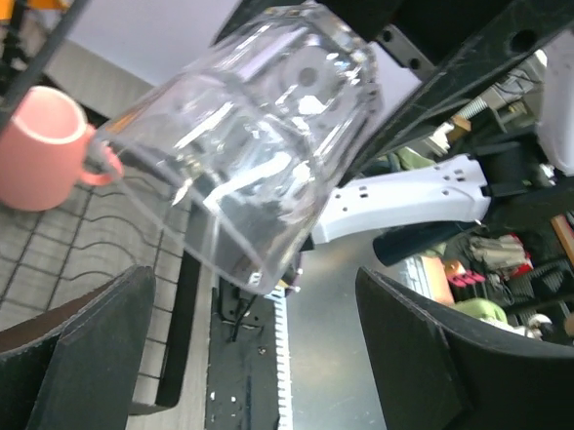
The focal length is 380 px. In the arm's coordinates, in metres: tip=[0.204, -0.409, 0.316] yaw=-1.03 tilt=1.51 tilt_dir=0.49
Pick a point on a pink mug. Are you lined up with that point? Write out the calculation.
Pink mug: pixel (30, 171)
Where the gripper would land if lowered vertically: (253, 273)
Offset right in the picture: about -0.091 m
Offset up in the picture: about 0.160 m
Picture right, in the arm's axes = (cos(yaw), sin(yaw)) = (cos(-1.03), sin(-1.03)) = (0.515, -0.857)
Picture up, in the arm's axes = (-sin(yaw), cos(yaw)) = (0.857, 0.515)
Move = offset right * picture right + offset up * picture up = -0.091 * (0.515, -0.857) + 0.160 * (0.857, 0.515) = (0.090, 0.160) m
Goal = tip + move = (0.204, -0.409) + (0.090, 0.160) = (0.294, -0.249) m
Length of the move = sqrt(0.090^2 + 0.160^2) = 0.184 m
Lined up (within 0.02 m)? 0.184 >= 0.02, so no
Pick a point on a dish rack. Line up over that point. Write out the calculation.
Dish rack: pixel (20, 263)
Where the gripper would land if lowered vertically: (253, 273)
Offset right in the picture: about -0.071 m
Offset up in the picture: about 0.108 m
Picture right, in the arm's axes = (cos(yaw), sin(yaw)) = (cos(-1.03), sin(-1.03)) = (0.515, -0.857)
Picture up, in the arm's axes = (-sin(yaw), cos(yaw)) = (0.857, 0.515)
Move = offset right * picture right + offset up * picture up = -0.071 * (0.515, -0.857) + 0.108 * (0.857, 0.515) = (0.056, 0.116) m
Goal = tip + move = (0.204, -0.409) + (0.056, 0.116) = (0.260, -0.293) m
Length of the move = sqrt(0.056^2 + 0.116^2) = 0.129 m
Lined up before the move (within 0.02 m)? 0.129 >= 0.02, so no
